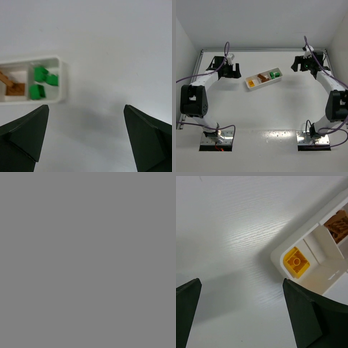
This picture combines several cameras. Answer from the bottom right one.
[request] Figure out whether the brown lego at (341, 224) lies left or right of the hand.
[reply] right
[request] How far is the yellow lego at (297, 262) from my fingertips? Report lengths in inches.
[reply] 5.4
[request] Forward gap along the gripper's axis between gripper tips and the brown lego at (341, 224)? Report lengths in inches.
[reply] 5.7
